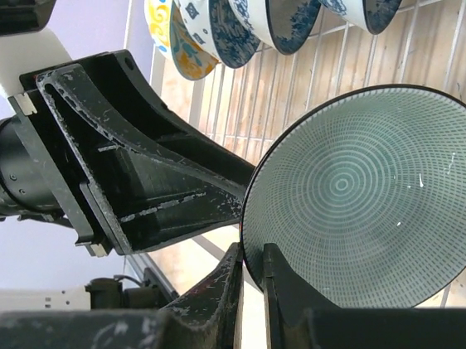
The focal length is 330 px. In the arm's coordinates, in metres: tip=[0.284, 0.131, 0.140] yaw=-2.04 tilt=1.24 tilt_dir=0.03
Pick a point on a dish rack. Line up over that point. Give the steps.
Dish rack: at (450, 47)
Going straight down, the gripper lands at: (323, 244)
Gap right in the image ≈ 0.035 m
Gap up in the image ≈ 0.128 m
Image right, in the arm's axes = (cos(yaw), sin(yaw)) = (cos(-2.04), sin(-2.04)) = (-0.452, -0.892)
Image up, in the arm's axes = (-sin(yaw), cos(yaw)) = (0.892, -0.452)
Move = gap right · image right + gap up · image up = 0.035 · (-0.452, -0.892) + 0.128 · (0.892, -0.452) = (0.098, -0.089) m
Goal = tip + move = (0.284, 0.131) + (0.098, -0.089) = (0.382, 0.042) m
Length of the move = √(0.098² + (-0.089)²) = 0.132 m
Already lined up (within 0.02 m)? 0.132 ≥ 0.02, so no
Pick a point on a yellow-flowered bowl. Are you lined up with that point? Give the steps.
Yellow-flowered bowl: at (194, 64)
Going straight down, the gripper lands at: (323, 244)
Gap right in the image ≈ -0.198 m
Gap up in the image ≈ 0.194 m
Image right, in the arm's axes = (cos(yaw), sin(yaw)) = (cos(-2.04), sin(-2.04)) = (-0.452, -0.892)
Image up, in the arm's axes = (-sin(yaw), cos(yaw)) = (0.892, -0.452)
Move = gap right · image right + gap up · image up = -0.198 · (-0.452, -0.892) + 0.194 · (0.892, -0.452) = (0.263, 0.089) m
Goal = tip + move = (0.284, 0.131) + (0.263, 0.089) = (0.547, 0.220) m
Length of the move = √(0.263² + 0.089²) = 0.278 m
Lined up (within 0.02 m)? 0.278 ≥ 0.02, so no
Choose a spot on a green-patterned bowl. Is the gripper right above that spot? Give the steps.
Green-patterned bowl: at (376, 192)
Going straight down, the gripper lands at: (323, 244)
Gap right in the image ≈ 0.020 m
Gap up in the image ≈ 0.028 m
Image right, in the arm's axes = (cos(yaw), sin(yaw)) = (cos(-2.04), sin(-2.04)) = (-0.452, -0.892)
Image up, in the arm's axes = (-sin(yaw), cos(yaw)) = (0.892, -0.452)
Move = gap right · image right + gap up · image up = 0.020 · (-0.452, -0.892) + 0.028 · (0.892, -0.452) = (0.016, -0.030) m
Goal = tip + move = (0.284, 0.131) + (0.016, -0.030) = (0.300, 0.101) m
Length of the move = √(0.016² + (-0.030)²) = 0.034 m
Lined up (within 0.02 m)? 0.034 ≥ 0.02, so no
